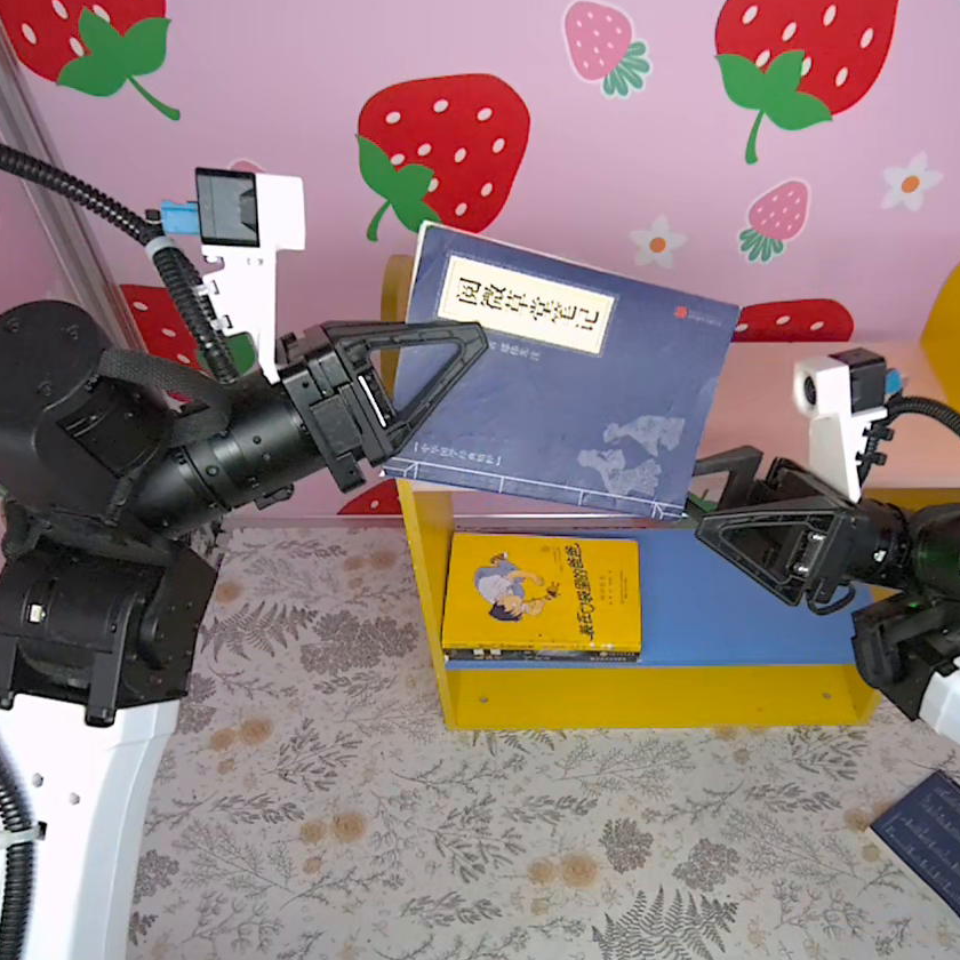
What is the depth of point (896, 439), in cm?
53.6
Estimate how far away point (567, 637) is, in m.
0.88
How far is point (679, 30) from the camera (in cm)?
80.3
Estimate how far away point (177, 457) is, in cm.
39.6
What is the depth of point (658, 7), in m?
0.79
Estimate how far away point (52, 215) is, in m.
0.89
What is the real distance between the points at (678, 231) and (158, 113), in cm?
55.9
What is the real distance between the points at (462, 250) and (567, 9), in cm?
54.5
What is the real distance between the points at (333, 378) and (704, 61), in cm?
66.2
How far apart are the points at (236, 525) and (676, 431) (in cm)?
95.4
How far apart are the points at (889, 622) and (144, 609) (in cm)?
45.2
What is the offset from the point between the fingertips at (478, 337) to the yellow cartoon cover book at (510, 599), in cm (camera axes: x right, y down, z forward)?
-1.1, 13.7, 46.8
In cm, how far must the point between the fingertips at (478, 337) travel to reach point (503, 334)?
1.3
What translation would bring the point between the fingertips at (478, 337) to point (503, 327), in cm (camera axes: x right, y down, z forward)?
1.4, -0.4, -0.4
